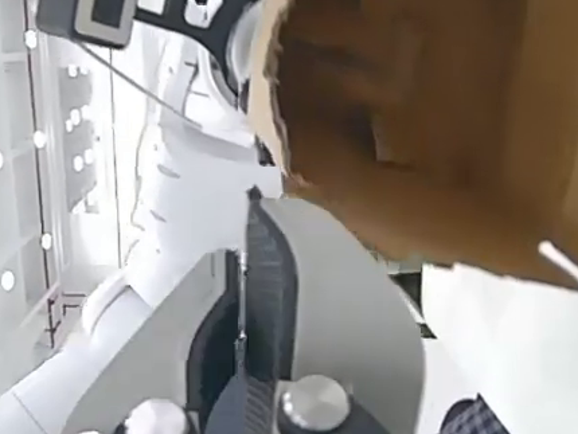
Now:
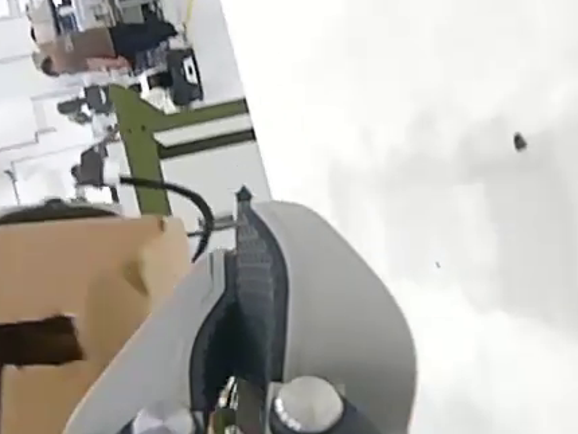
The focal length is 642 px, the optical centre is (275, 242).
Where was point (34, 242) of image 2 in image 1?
moved
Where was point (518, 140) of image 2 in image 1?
out of view
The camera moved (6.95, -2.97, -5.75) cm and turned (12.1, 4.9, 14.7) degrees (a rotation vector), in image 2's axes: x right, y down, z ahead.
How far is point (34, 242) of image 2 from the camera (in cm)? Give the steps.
Same point in image 1: it moved, so can't triangulate
Depth ≈ 21.2 cm
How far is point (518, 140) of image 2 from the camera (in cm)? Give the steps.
Same point in image 1: out of view, so can't triangulate
Depth ≈ 26.4 cm
